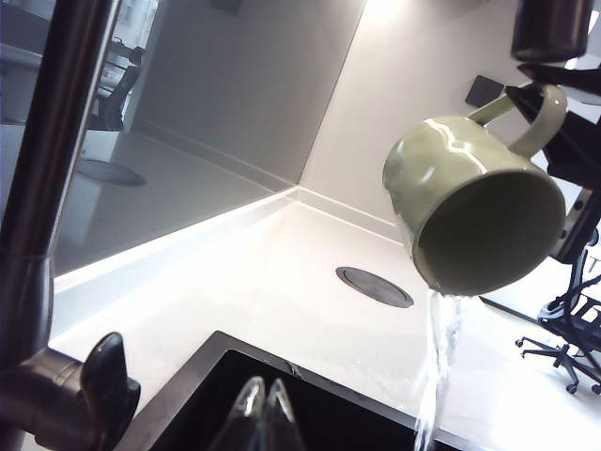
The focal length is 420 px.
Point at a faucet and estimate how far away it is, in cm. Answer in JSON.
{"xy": [76, 404], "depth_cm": 21.0}
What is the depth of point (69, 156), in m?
0.197
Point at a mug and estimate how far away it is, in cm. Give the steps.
Pixel: (481, 213)
Edge pixels: (467, 116), (518, 278)
Size in the image = sqrt((518 - 467)^2 + (278 - 116)^2) = 170 px
Physical size ≈ 11.4 cm
Depth = focal length * physical size / size in the image = 420 * 11.4 / 170 = 28.2 cm
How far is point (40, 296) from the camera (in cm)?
21.3
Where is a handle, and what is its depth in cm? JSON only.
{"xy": [547, 122], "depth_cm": 24.0}
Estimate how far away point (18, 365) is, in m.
0.212
